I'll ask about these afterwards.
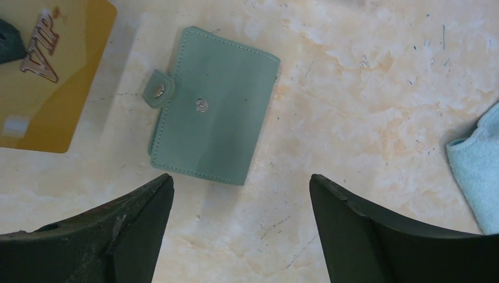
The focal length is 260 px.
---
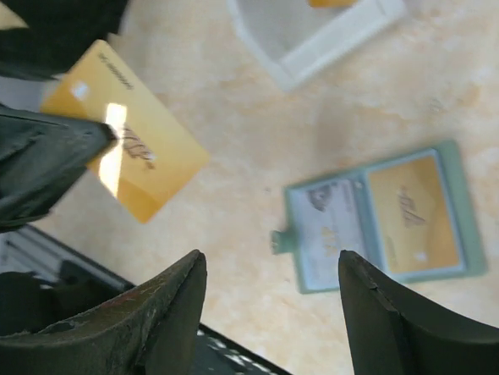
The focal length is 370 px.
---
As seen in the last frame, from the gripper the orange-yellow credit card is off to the left.
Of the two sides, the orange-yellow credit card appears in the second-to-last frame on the left.
